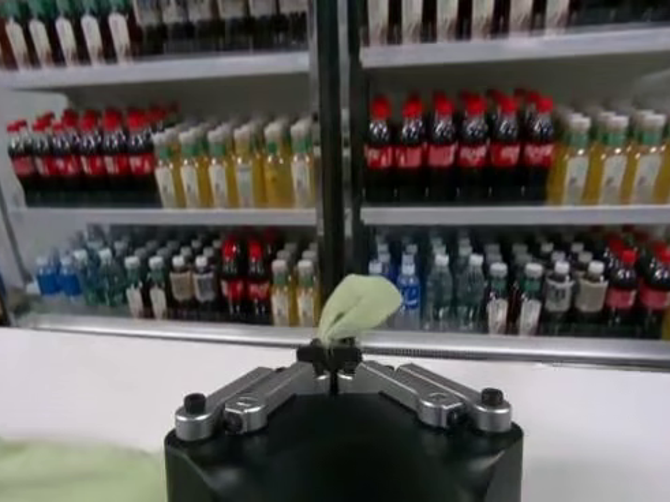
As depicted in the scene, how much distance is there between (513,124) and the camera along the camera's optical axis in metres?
1.00

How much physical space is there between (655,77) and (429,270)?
80.9 cm

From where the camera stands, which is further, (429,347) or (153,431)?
(429,347)

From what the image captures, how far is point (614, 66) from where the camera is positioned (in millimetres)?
1213

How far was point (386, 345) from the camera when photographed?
1119mm

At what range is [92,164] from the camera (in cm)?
115.5

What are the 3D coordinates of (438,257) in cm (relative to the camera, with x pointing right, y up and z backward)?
(25.5, -1.5, -111.7)

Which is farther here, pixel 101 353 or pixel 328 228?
pixel 328 228

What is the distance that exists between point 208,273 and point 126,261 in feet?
0.81

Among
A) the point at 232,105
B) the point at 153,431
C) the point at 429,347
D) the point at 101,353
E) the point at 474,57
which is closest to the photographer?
the point at 153,431

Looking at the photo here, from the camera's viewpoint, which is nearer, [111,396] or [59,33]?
[111,396]

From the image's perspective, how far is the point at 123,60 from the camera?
108.7 centimetres

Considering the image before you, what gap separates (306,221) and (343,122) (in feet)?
0.87

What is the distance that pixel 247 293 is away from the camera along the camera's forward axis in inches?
47.93

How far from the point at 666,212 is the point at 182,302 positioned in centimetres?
119.7

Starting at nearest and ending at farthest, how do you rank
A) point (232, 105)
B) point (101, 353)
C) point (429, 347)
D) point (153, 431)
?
point (153, 431), point (101, 353), point (429, 347), point (232, 105)

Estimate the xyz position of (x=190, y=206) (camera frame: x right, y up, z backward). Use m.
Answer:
(-0.381, 0.116, -1.161)

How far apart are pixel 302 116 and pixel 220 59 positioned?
0.28 m

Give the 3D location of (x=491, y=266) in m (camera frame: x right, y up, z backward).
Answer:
(0.381, -0.038, -1.103)

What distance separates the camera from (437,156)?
1047 millimetres

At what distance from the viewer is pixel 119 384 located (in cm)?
37.6

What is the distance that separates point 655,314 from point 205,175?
3.731ft

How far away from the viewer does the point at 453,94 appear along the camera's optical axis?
1.24 m
